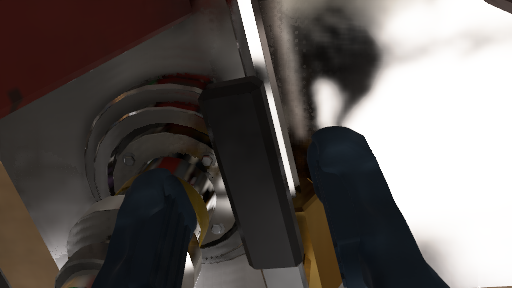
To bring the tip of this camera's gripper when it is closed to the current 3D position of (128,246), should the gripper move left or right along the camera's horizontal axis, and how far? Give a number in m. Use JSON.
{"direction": "left", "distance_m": 0.028}

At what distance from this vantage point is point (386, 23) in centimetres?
18.2

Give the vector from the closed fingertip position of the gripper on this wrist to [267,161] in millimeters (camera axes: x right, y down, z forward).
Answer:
(6, -6, 9)

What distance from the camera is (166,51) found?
0.205 metres

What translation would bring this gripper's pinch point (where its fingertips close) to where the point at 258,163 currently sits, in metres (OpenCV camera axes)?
(0.003, -0.005, 0.010)

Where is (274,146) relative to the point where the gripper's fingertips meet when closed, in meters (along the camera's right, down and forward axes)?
(0.008, -0.010, 0.009)

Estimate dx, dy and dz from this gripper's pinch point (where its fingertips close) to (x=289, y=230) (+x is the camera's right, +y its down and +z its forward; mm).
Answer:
(13, 18, 20)

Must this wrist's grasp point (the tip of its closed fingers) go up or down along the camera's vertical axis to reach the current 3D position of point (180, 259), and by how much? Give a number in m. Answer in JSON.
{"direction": "down", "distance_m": 0.019}

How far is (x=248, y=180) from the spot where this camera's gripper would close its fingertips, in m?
0.013

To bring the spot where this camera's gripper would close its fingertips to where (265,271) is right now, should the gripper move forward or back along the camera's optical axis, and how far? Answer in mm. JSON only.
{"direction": "forward", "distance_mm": 36}

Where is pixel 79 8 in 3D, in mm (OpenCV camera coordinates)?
(-47, -36, 112)

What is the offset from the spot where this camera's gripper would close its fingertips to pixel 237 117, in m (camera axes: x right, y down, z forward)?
(-0.004, -0.019, 0.004)

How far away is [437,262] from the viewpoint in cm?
23.1

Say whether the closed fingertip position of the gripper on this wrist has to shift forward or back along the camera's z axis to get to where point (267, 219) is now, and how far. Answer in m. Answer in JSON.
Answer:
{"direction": "forward", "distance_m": 0.019}

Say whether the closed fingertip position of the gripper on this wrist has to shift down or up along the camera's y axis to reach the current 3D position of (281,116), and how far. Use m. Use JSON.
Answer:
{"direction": "up", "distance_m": 0.022}

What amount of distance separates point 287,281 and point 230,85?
80 millimetres

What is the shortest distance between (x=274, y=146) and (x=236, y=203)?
0.024m

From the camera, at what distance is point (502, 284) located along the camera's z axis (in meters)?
0.230

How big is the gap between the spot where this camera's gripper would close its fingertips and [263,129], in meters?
0.017

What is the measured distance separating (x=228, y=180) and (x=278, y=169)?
1.7cm
